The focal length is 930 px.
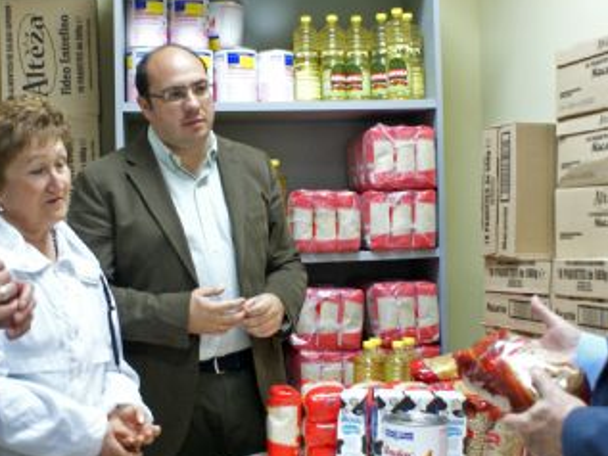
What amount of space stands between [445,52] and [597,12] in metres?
0.85

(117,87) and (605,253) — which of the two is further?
(117,87)

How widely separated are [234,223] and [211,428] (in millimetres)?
557

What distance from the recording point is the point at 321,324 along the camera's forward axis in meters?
3.05

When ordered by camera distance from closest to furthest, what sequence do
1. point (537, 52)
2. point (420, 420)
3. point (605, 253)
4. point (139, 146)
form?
point (420, 420)
point (605, 253)
point (139, 146)
point (537, 52)

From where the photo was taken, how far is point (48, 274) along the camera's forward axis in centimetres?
178

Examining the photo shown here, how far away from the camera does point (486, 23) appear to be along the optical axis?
11.8ft

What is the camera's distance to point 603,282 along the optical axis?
83.7 inches

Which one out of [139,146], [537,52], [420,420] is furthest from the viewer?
[537,52]

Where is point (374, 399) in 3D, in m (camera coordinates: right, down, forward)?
(0.15, 0.36, 1.97)

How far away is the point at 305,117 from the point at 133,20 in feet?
2.35

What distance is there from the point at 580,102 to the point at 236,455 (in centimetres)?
128

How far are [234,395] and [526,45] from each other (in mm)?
1666

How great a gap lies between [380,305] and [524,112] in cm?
88

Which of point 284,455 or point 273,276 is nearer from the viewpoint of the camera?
point 284,455

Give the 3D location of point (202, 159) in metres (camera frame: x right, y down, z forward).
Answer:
(-0.29, -0.20, 2.65)

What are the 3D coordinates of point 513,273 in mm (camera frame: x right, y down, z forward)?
(552, 118, 2480)

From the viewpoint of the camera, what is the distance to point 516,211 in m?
2.42

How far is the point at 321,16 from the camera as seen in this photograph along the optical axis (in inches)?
137

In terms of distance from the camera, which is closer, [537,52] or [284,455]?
[284,455]

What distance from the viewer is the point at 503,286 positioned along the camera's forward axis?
8.27ft

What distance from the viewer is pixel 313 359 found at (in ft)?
9.81

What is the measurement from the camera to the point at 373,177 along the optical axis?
3.08 meters
